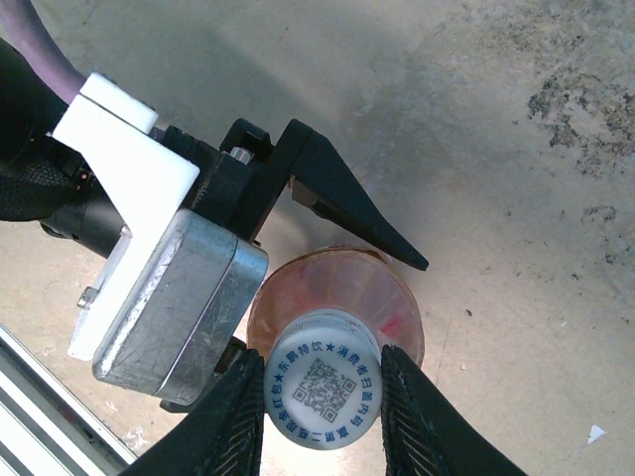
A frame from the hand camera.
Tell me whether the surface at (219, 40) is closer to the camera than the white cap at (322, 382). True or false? false
